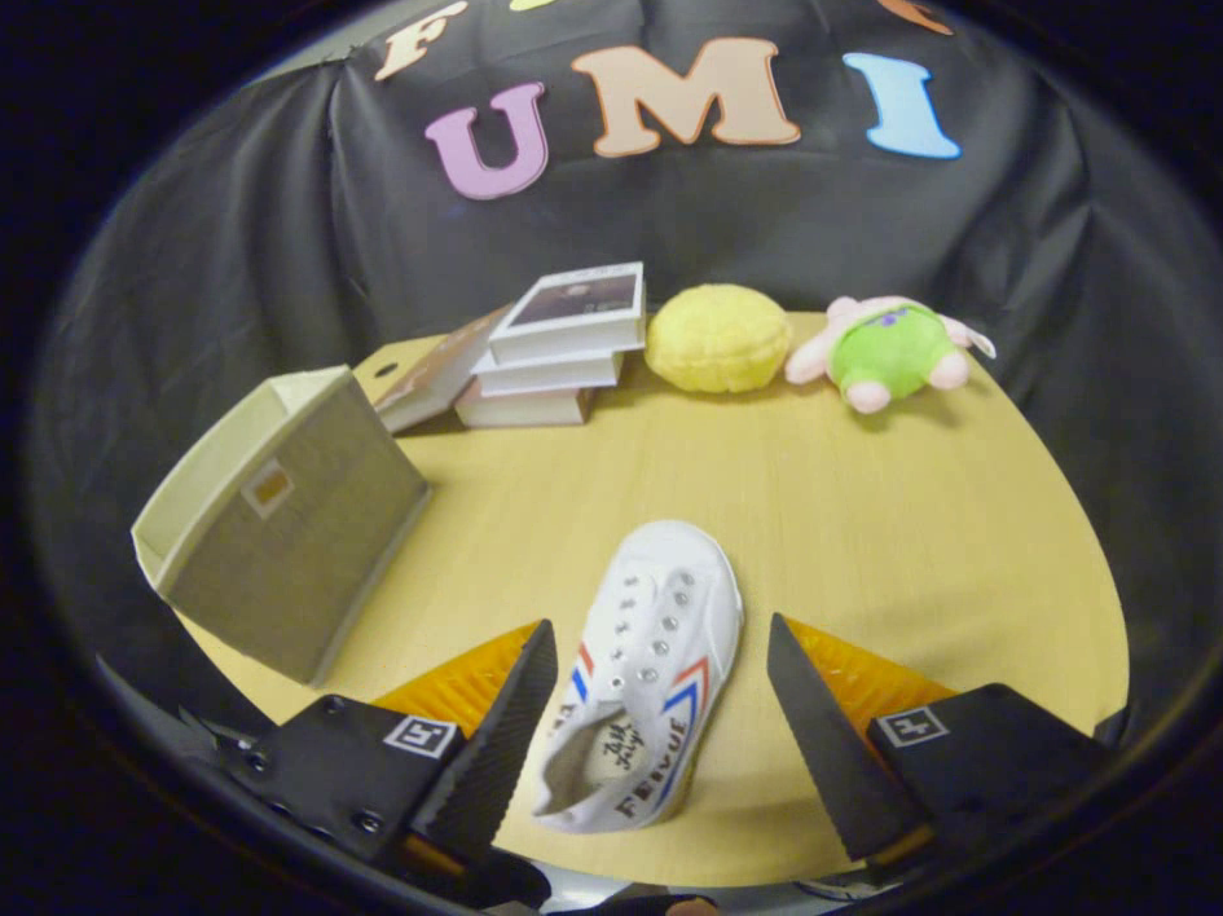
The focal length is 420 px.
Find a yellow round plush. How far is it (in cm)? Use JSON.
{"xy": [721, 331], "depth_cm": 41.5}
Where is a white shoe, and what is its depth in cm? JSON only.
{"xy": [663, 620], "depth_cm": 21.9}
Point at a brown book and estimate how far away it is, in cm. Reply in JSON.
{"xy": [416, 400], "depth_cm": 43.6}
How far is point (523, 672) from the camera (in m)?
0.10
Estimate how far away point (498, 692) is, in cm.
9.2
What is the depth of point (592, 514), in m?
0.36
